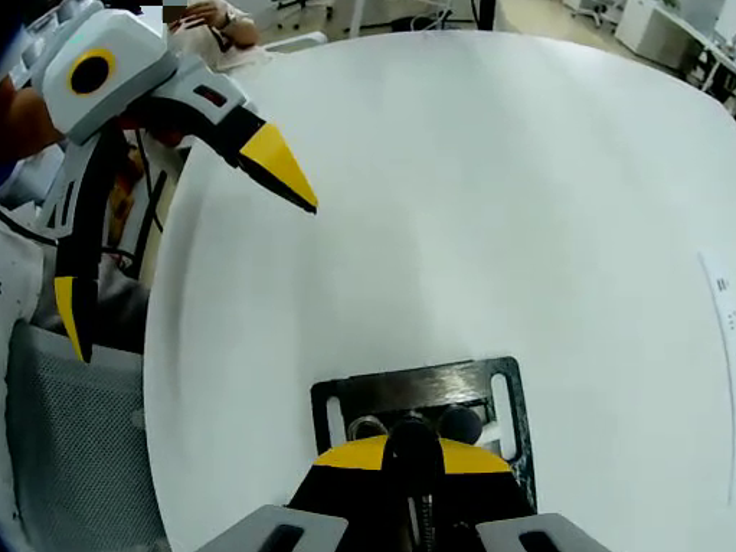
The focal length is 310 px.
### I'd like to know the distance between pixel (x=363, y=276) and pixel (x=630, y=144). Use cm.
35.1 centimeters

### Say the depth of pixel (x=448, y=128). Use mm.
273 millimeters

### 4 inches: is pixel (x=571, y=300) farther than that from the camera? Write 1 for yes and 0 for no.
1

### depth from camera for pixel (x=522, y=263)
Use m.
0.209 meters

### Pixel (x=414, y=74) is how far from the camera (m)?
0.324 meters

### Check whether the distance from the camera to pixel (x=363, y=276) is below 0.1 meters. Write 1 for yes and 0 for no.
0

